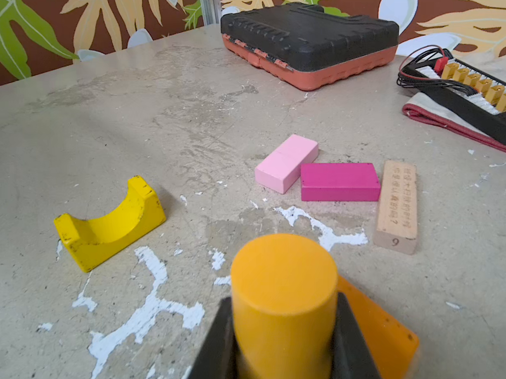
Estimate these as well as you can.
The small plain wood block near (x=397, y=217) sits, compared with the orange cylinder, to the right in the photo.
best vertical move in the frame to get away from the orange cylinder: down
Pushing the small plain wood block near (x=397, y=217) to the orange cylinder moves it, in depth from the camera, closer
